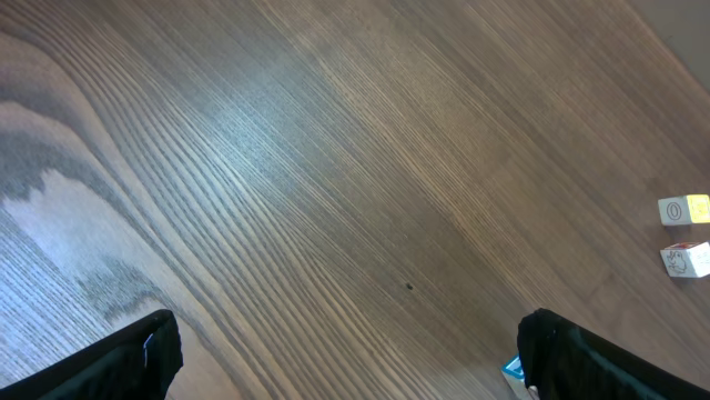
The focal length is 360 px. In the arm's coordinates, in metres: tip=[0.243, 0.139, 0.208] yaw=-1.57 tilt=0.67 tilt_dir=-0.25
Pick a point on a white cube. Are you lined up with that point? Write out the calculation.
White cube: at (686, 256)
Where the gripper would land, going straight down: (302, 288)
Offset right in the image ≈ 0.388 m
Offset up in the image ≈ 0.033 m
Image right, in the arm's axes = (cos(yaw), sin(yaw)) = (cos(-1.57), sin(-1.57)) = (0.001, -1.000)
Image up, in the arm's axes = (-sin(yaw), cos(yaw)) = (1.000, 0.001)
Move = offset right · image right + offset up · image up = 0.388 · (0.001, -1.000) + 0.033 · (1.000, 0.001) = (0.033, -0.388) m
Goal = tip + move = (0.243, 0.139) + (0.033, -0.388) = (0.276, -0.249) m
Distance to move = √(0.033² + (-0.388)²) = 0.389 m
Lined up (within 0.02 m)? 0.389 ≥ 0.02, so no
